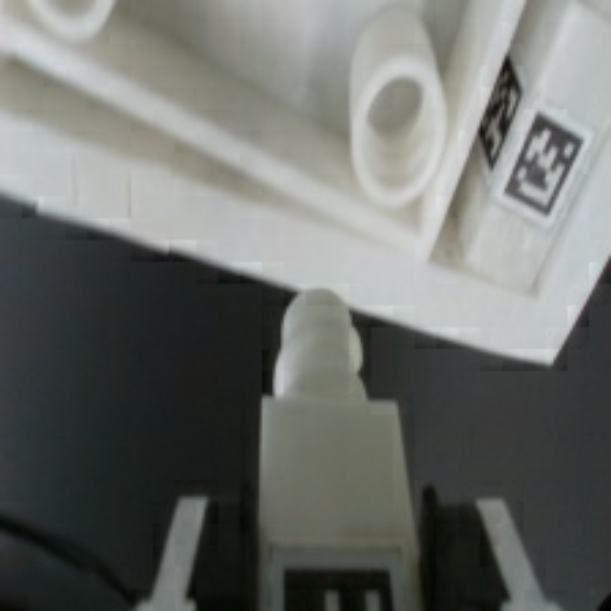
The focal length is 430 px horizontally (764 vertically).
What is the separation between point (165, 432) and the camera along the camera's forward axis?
26.1 centimetres

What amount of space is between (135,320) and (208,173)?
89mm

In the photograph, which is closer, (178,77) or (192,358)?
(178,77)

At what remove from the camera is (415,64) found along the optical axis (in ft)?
0.470

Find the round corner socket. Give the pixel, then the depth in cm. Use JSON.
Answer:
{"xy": [405, 124], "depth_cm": 17.2}

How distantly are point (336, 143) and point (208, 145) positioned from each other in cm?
5.0

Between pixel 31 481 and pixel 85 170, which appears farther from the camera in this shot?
pixel 31 481

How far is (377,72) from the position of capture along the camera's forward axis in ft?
0.478

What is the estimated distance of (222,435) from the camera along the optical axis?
0.856 feet

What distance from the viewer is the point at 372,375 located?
0.240 meters

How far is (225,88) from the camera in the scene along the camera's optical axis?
0.536 ft

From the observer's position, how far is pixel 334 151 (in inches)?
6.66

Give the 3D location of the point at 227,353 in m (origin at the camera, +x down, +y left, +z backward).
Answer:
(0.016, 0.045, -0.235)

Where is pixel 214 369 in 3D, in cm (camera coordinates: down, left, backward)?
(2.2, 5.3, -24.0)

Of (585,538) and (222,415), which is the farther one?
(585,538)

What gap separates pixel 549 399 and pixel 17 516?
34.5 cm

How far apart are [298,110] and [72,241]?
0.118m

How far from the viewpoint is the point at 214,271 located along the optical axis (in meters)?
0.214
